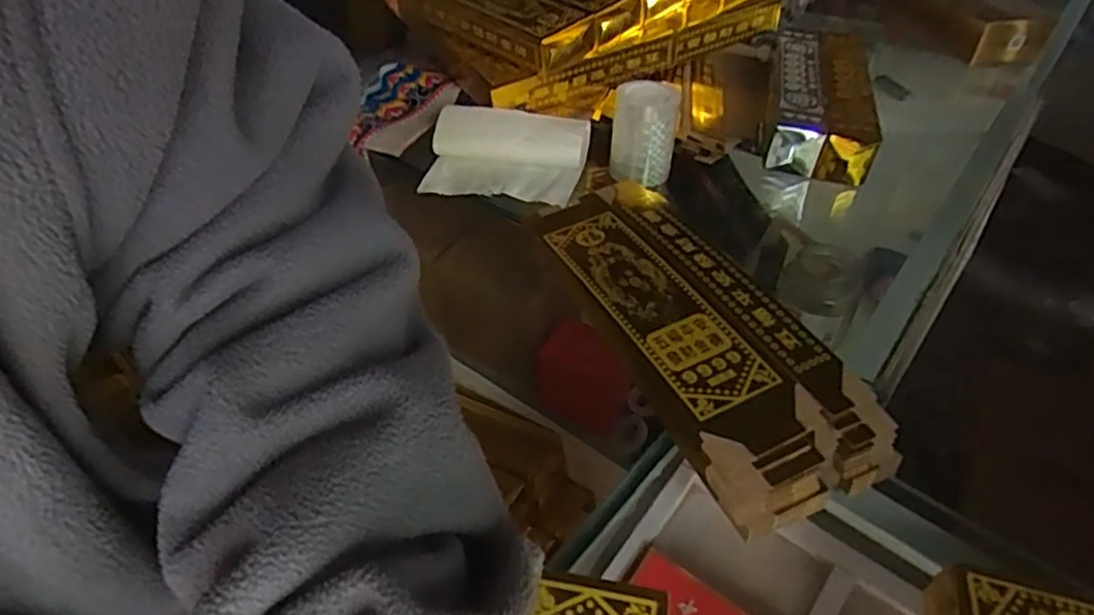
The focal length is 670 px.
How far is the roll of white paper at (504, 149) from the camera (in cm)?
55.9
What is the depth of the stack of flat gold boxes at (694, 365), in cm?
41.3
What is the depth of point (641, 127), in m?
0.521
